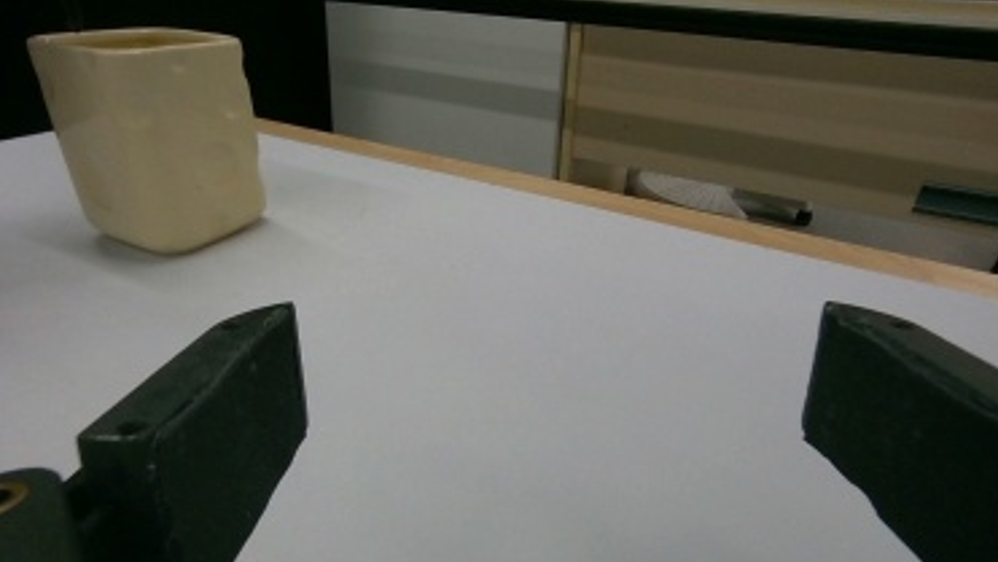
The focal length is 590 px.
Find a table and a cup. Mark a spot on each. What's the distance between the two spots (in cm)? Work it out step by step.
Table: pixel (542, 375), depth ~ 24.8 cm
Cup: pixel (151, 133), depth ~ 29.0 cm
Gap in the image plane ~ 22.4 cm
Depth gap = 29.0 - 24.8 = 4.2 cm
Straight-line distance = sqrt(gap in the image plane**2 + depth gap**2) = sqrt(22.4**2 + 4.2**2) = 22.8 cm
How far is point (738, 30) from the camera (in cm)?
94.0
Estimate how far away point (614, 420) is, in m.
0.23
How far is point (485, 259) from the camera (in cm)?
34.2
